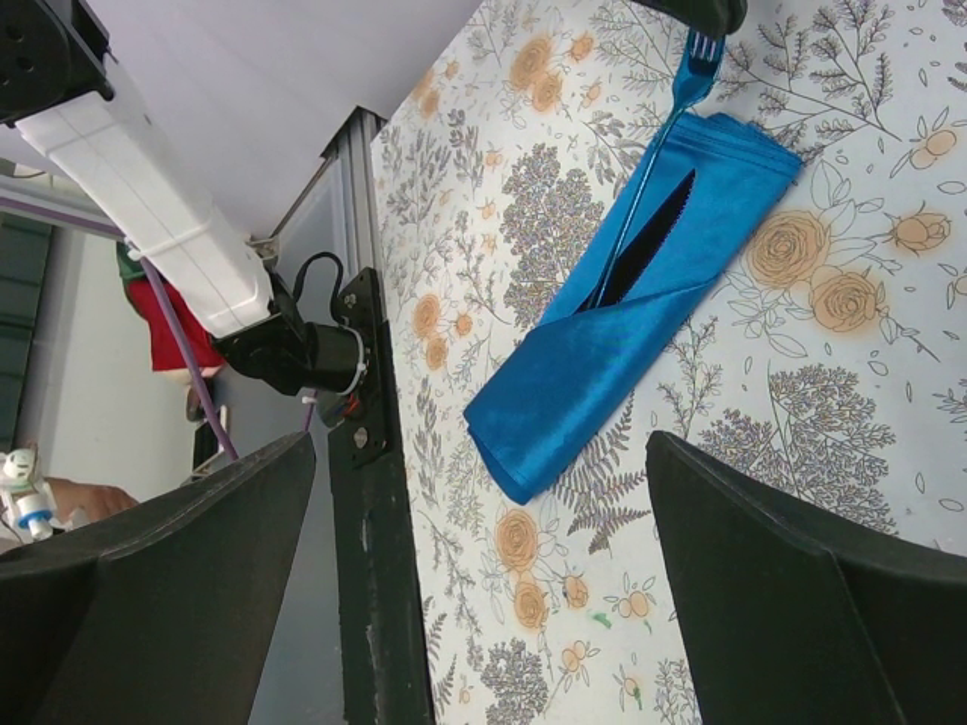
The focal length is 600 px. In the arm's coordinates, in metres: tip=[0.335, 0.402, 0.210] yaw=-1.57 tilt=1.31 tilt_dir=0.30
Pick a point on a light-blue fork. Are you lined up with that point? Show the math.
Light-blue fork: pixel (692, 82)
Where the gripper would land if lowered straight down: (787, 497)
Error right in the picture ≈ 0.006 m (measured parallel to the ground, though from here the point appears left of the landing spot)
Error up in the picture ≈ 0.195 m
Picture right, in the arm's axes = (cos(yaw), sin(yaw)) = (cos(-1.57), sin(-1.57)) = (0.001, -1.000)
Picture up, in the arm's axes = (-sin(yaw), cos(yaw)) = (1.000, 0.001)
Move = error right * picture right + error up * picture up = 0.006 * (0.001, -1.000) + 0.195 * (1.000, 0.001) = (0.195, -0.006) m
Target = tip + move = (0.335, 0.402) + (0.195, -0.006) = (0.530, 0.396) m
Length of the move = sqrt(0.195^2 + (-0.006)^2) = 0.195 m
Lined up (within 0.02 m)? 0.195 >= 0.02, so no
